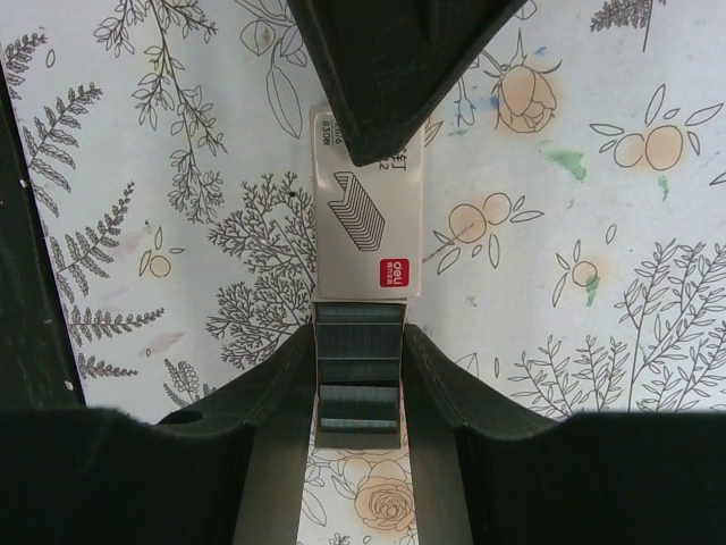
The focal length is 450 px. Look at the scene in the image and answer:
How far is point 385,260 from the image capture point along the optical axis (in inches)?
5.04

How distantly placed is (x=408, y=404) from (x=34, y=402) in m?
0.15

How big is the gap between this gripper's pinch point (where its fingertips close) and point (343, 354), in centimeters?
1.3

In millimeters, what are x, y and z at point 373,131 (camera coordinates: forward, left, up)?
(103, -2, 34)

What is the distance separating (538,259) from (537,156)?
32 millimetres

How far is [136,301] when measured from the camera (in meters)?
0.15

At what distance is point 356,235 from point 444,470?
2.83 inches

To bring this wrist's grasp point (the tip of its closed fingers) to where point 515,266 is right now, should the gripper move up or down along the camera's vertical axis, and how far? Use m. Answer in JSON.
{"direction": "up", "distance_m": 0.023}

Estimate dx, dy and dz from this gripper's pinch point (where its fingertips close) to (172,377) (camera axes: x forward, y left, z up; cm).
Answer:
(1.2, 6.8, -1.7)

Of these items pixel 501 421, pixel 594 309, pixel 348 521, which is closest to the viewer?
pixel 501 421

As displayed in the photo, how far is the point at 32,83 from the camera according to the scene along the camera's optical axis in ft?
0.43

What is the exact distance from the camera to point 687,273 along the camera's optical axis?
0.14 meters

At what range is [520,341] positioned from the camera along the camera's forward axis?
151mm

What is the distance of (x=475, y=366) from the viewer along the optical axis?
0.508 feet

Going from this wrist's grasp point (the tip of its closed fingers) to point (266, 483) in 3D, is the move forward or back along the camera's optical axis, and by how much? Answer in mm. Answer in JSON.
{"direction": "back", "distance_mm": 79}

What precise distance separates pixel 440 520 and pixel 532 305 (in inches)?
3.59

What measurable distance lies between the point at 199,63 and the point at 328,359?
9.6 cm

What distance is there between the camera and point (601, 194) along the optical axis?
0.444ft

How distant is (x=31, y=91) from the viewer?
0.13 meters

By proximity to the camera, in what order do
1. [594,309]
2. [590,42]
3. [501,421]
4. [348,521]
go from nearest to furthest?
[501,421], [590,42], [594,309], [348,521]

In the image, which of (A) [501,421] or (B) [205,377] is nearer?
(A) [501,421]

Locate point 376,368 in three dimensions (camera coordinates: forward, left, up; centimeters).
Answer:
(14.0, -0.4, -2.9)

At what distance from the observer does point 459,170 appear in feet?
0.44

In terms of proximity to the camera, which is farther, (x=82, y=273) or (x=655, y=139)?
(x=82, y=273)

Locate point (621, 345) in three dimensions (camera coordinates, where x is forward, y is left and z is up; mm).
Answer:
(150, -88, -23)

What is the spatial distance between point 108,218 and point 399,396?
11.1cm
